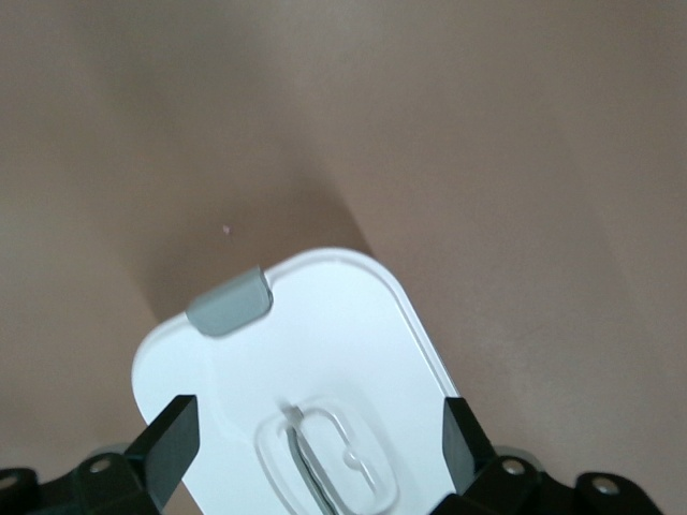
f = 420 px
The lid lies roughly 15.4 cm from the fingertips.
